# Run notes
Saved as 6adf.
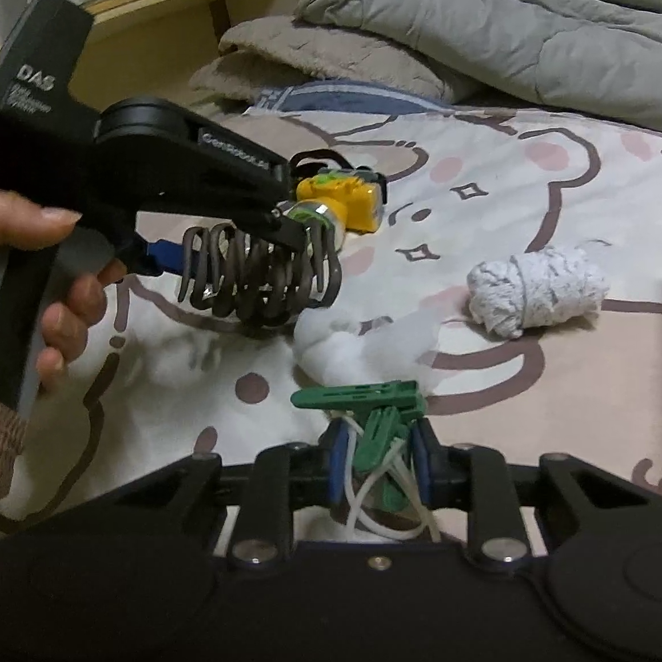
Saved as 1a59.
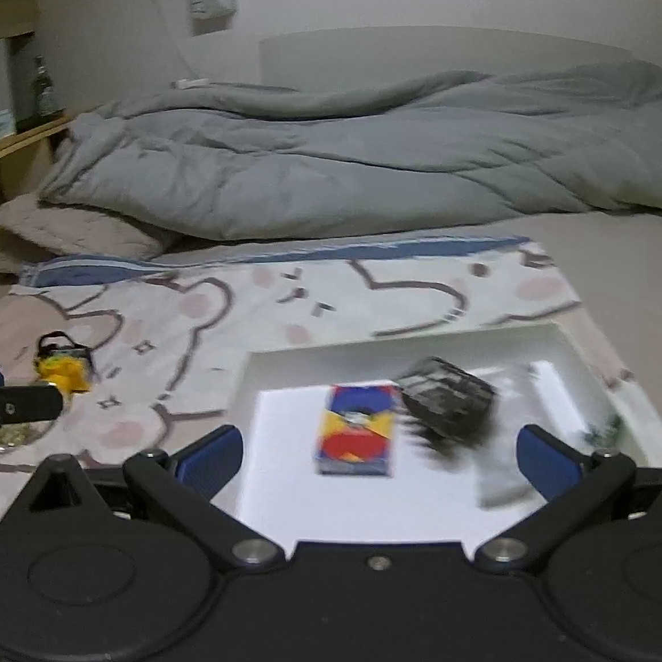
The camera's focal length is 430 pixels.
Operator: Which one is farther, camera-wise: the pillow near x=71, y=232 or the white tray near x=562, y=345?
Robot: The pillow.
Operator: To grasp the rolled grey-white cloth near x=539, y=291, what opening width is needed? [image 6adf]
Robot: Approximately 4 centimetres.
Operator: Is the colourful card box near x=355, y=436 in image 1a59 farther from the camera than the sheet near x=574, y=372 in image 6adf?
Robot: Yes.
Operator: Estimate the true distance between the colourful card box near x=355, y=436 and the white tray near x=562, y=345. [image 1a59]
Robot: Approximately 22 centimetres.
